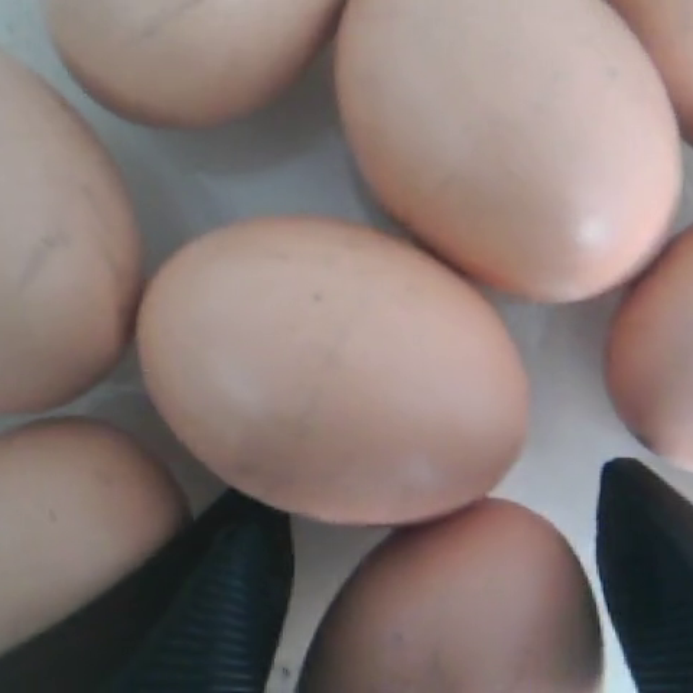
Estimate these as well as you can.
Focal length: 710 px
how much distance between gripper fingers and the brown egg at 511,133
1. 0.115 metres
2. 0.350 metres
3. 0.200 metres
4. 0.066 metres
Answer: 4.
